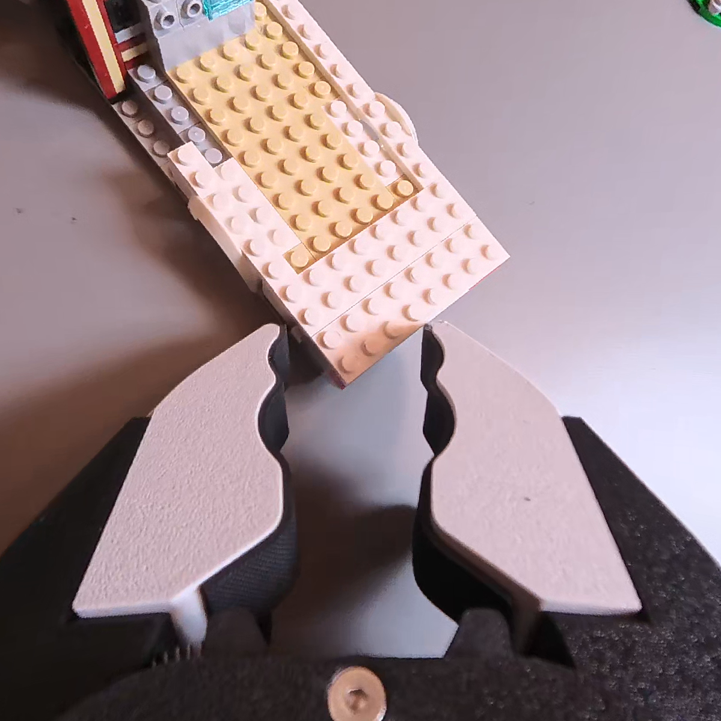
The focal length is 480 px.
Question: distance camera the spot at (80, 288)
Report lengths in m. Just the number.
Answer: 0.141

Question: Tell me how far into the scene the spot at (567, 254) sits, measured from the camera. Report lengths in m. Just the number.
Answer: 0.179

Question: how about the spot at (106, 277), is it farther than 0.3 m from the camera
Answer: Nope

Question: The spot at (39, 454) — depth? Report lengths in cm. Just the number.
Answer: 13.0

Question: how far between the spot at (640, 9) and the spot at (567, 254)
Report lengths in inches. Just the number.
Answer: 5.1

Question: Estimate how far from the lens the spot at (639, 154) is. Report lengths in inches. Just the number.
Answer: 7.7

